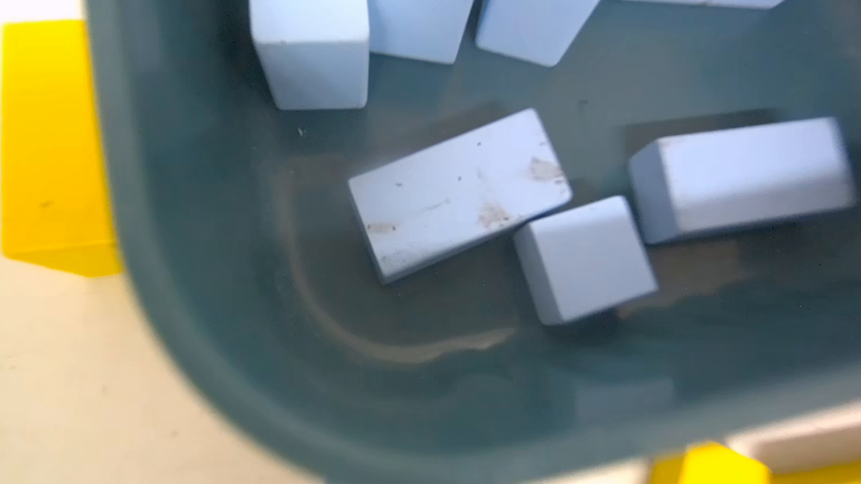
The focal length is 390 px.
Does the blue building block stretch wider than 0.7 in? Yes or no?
Yes
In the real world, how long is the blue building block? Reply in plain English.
Best guess, 2.4 in.
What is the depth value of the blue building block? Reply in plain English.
The blue building block sits about 4.5 in away.
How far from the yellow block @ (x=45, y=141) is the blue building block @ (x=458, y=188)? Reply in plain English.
My estimate is 4.1 in.
